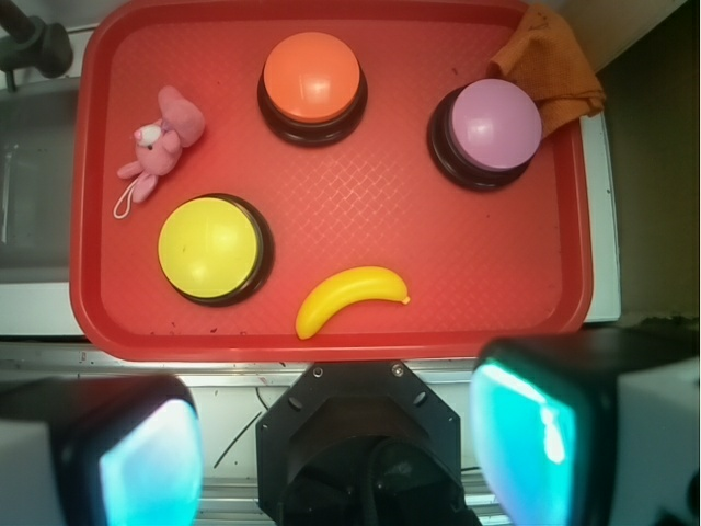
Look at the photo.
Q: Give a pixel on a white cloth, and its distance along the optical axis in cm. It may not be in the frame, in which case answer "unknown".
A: unknown
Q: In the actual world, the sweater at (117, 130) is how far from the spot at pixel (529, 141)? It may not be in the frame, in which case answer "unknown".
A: unknown
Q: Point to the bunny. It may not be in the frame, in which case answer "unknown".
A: (162, 145)
